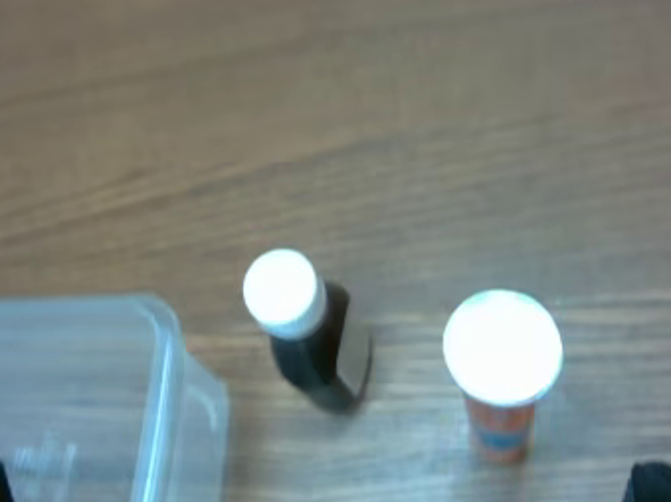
Depth of the surface at x=434, y=402 from the viewer?
Options: 33 centimetres | 65 centimetres
=> 33 centimetres
Need the closer of the surface at x=250, y=234 and the surface at x=149, y=443 to the camera.
Options: the surface at x=250, y=234 | the surface at x=149, y=443
=> the surface at x=149, y=443
Is distance camera to the surface at x=533, y=95 smaller than 80 centimetres?
Options: Yes | No
=> Yes
Is the distance from the camera to the surface at x=418, y=360 smaller than the distance from the camera to the surface at x=117, y=52?
Options: Yes | No
=> Yes
